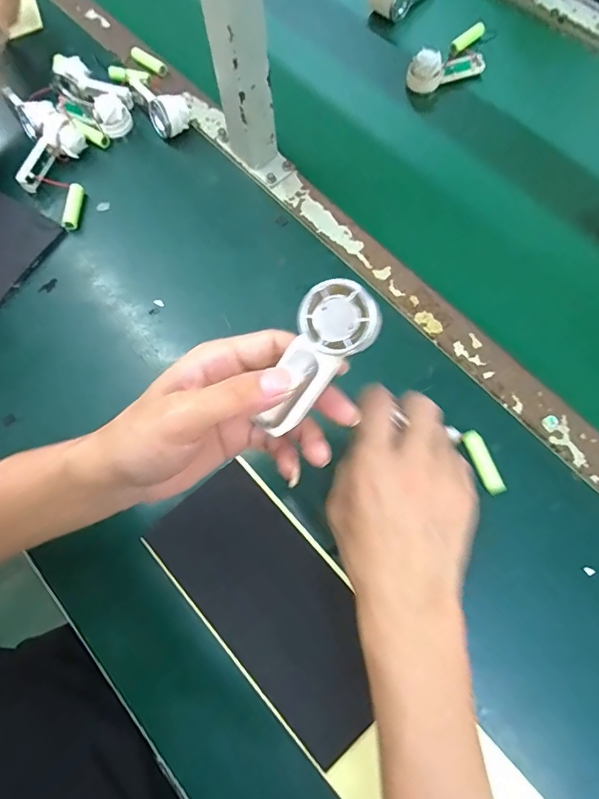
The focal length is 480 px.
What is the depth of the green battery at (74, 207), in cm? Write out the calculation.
Endpoints: (78, 184), (68, 231)
Real span ≈ 5.4 cm
Apparent span = √((78 - 68)² + (231 - 184)²) = 48 px
Depth = focal length · real span / apparent span = 480 · 5.4 / 48 = 54.0 cm
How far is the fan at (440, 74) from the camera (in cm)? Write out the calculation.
Endpoints: (405, 84), (483, 56)
Real span ≈ 9.7 cm
Apparent span = √((483 - 405)² + (84 - 56)²) = 83 px
Depth = focal length · real span / apparent span = 480 · 9.7 / 83 = 56.1 cm
